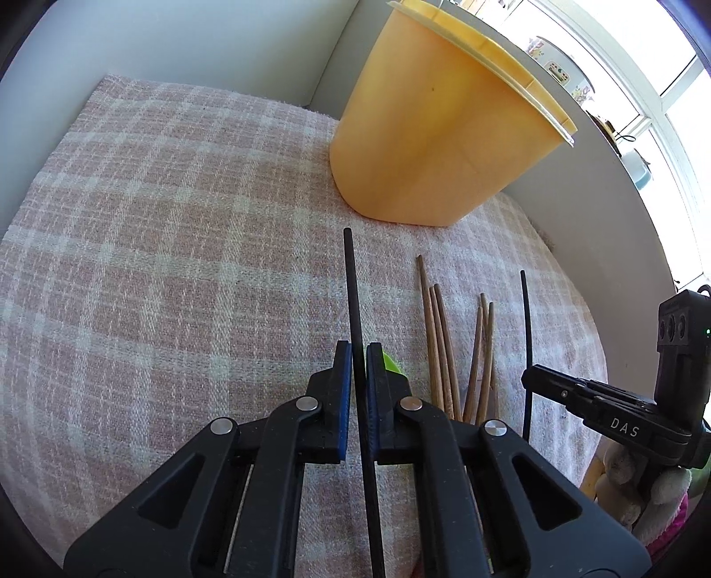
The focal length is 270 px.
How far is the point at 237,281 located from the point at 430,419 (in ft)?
0.469

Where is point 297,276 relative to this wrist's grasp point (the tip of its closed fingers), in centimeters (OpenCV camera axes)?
(-4.0, -4.0, 5.6)

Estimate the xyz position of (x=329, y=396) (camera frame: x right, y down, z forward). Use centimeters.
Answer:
(-0.8, 3.5, 8.0)

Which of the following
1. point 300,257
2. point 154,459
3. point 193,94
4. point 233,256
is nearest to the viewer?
point 154,459

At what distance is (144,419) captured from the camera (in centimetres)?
10.2

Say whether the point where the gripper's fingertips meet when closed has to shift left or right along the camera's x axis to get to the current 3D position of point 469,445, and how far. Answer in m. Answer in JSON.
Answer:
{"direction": "right", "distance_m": 0.031}

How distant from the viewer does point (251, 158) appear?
21.4 cm

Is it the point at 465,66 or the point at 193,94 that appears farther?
the point at 193,94

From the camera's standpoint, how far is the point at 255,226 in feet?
0.617

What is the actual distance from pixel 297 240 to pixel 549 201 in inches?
16.95

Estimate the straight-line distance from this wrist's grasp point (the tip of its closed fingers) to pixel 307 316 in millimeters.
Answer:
58

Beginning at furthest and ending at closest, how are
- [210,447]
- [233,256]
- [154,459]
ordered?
1. [233,256]
2. [154,459]
3. [210,447]

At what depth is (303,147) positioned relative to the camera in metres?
0.247

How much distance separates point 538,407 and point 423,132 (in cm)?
27.4

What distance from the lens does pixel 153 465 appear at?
91 mm

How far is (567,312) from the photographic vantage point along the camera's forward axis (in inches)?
13.22

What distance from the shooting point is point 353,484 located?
12.7cm

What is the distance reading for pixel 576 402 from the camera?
13.8cm

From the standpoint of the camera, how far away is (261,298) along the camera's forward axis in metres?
0.168

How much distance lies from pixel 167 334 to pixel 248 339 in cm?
5.1

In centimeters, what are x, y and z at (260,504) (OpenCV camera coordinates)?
(-1.9, 4.5, 4.0)

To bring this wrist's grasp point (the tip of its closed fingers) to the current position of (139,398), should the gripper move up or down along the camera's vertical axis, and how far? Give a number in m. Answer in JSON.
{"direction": "down", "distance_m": 0.028}

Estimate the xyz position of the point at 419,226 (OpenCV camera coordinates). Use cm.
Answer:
(6.1, -5.7, 25.9)

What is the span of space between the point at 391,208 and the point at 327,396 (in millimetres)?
179

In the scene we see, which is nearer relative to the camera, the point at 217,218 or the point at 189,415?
the point at 189,415

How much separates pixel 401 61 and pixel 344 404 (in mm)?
191
